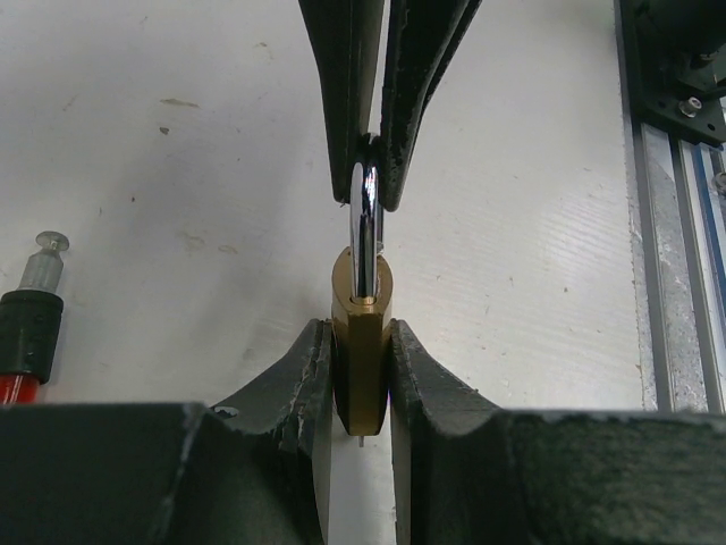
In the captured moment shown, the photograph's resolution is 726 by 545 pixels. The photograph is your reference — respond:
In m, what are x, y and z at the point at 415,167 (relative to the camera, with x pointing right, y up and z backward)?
(0.025, 0.052, -0.213)

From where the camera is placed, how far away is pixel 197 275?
0.162 m

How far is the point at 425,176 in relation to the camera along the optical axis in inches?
8.38

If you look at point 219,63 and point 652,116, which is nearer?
point 219,63

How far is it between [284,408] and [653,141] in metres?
0.310

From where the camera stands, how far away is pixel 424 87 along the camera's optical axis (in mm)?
92

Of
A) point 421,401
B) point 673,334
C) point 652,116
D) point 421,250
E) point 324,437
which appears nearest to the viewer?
point 421,401

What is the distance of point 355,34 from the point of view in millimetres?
86

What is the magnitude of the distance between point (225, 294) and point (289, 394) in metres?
0.087

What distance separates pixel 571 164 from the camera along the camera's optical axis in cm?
24.7

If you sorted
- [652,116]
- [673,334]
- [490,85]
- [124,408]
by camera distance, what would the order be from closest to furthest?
[124,408] → [673,334] → [490,85] → [652,116]

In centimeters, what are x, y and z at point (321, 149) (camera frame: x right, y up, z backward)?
(-1.9, 5.8, -20.2)

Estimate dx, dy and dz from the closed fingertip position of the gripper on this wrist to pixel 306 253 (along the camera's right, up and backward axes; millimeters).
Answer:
(-23, 27, -29)

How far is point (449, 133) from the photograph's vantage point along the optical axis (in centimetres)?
23.0

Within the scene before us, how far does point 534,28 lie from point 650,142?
106mm

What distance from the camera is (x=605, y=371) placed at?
0.642ft

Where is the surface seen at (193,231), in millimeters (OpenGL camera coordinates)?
(-65, 17, -169)

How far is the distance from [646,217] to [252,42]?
23.3cm

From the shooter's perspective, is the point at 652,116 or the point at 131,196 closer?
the point at 131,196

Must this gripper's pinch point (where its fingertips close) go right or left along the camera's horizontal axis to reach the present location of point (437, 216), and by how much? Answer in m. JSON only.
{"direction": "right", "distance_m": 0.034}

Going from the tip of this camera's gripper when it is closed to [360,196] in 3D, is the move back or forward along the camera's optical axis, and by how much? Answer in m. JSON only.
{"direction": "back", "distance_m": 0.040}

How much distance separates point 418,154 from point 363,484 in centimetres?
14.9

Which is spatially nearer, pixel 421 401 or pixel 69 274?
pixel 421 401

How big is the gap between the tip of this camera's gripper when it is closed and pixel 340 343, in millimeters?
28

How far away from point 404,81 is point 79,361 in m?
0.129

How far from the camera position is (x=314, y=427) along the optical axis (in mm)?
81

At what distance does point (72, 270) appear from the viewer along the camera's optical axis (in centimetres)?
15.0
